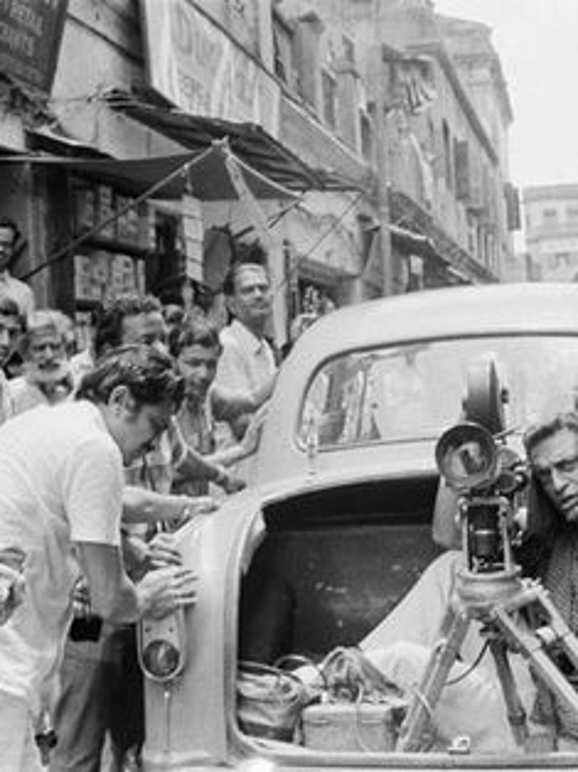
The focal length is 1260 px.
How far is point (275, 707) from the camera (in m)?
3.559
